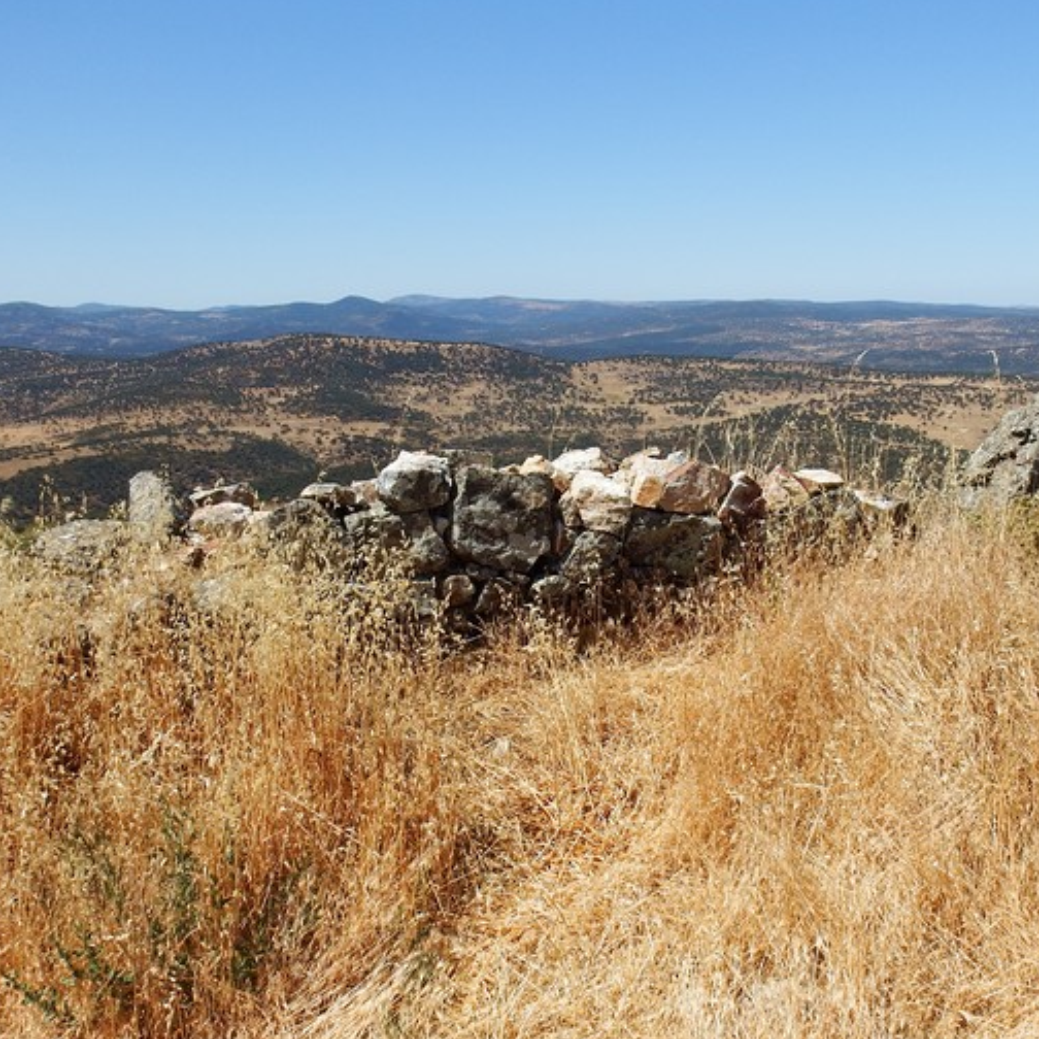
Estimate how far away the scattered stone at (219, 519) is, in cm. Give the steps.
Edge pixels: (187, 526), (253, 512)
Physical span ≈ 42.4 cm
Apparent span = √((253 − 187)² + (526 − 512)²) = 67 px
Focal length ≈ 870 px
Distance from the camera = focal length × physical span / apparent span = 870 × 42.4 / 67 = 550.6 cm
